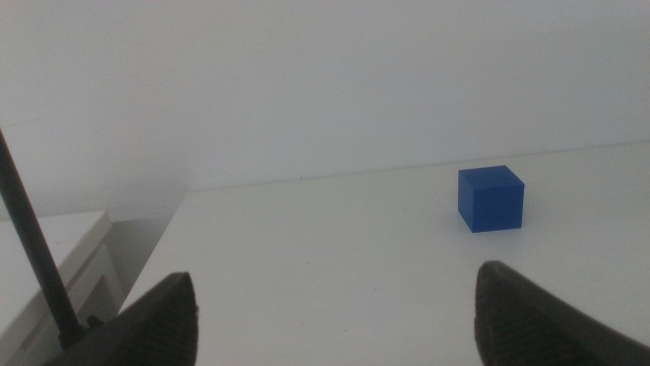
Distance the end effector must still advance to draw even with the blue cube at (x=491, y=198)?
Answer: 32.5cm.
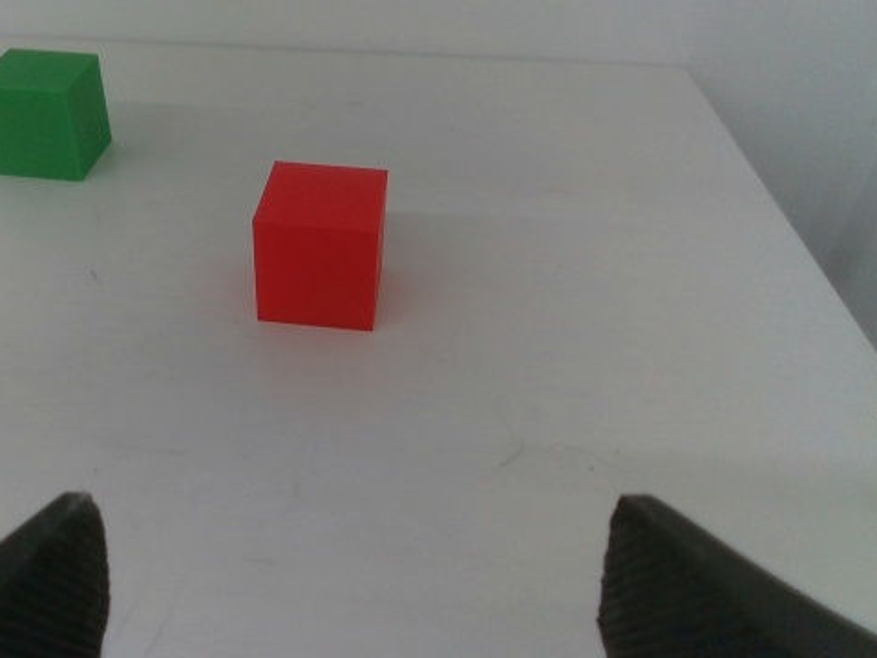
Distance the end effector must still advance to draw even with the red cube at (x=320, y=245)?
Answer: 21.9cm.
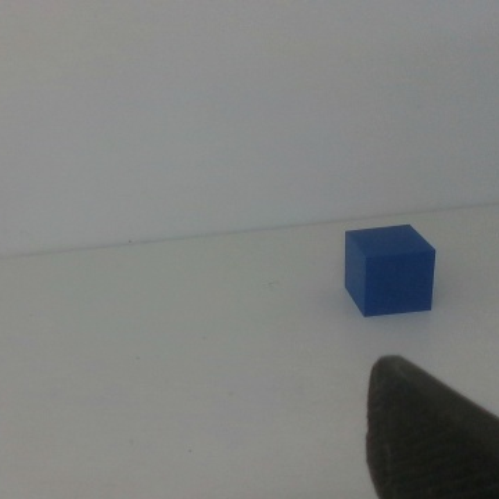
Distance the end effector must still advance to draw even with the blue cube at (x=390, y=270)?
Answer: 32.5cm.
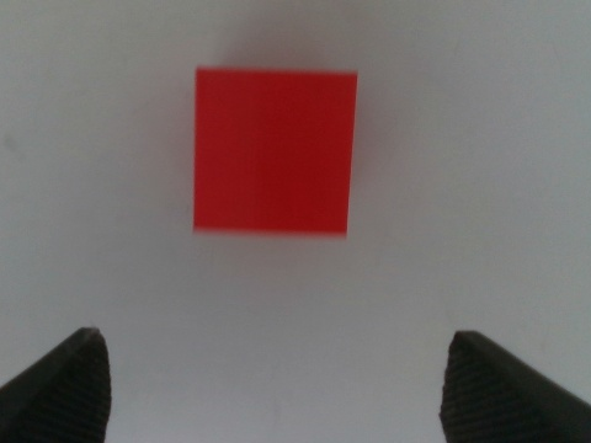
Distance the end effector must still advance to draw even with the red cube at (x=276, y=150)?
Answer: 6.9cm.
